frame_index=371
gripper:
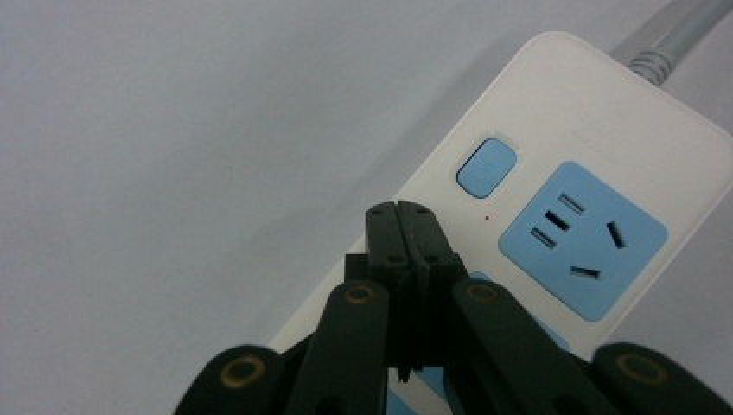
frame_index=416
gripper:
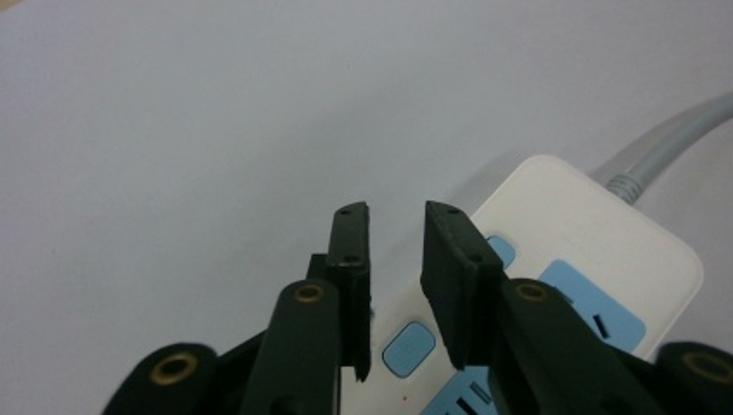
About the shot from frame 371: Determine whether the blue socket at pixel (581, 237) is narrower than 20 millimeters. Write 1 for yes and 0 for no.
0
